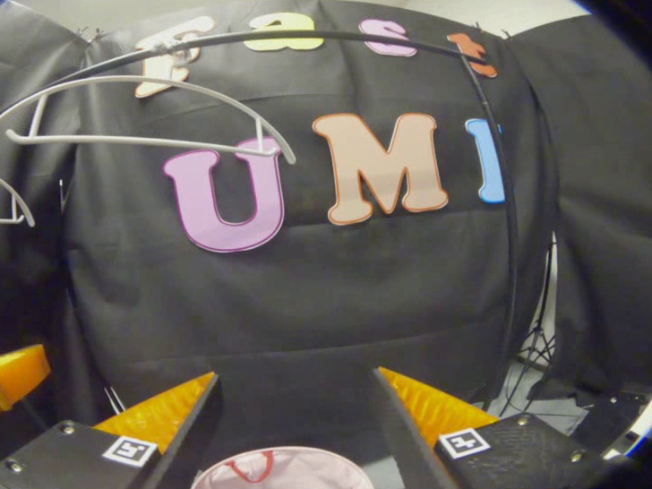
Relative to the camera, the pink laundry hamper @ x=289, y=476 sits at a depth of 17.7 in.
The camera is separated from the point at x=176, y=177 by 23.8 in.
Measured point to point, the pink laundry hamper @ x=289, y=476 and the point at x=427, y=288 are 24.6 in apart.
The depth of the point at x=508, y=201 is 14.5 in.
The actual distance between the point at x=96, y=315 and the point at x=118, y=306 is close to 2.9 in.
Taking depth into account, the point at x=176, y=177 and the point at x=508, y=201 are 26.8 in apart.
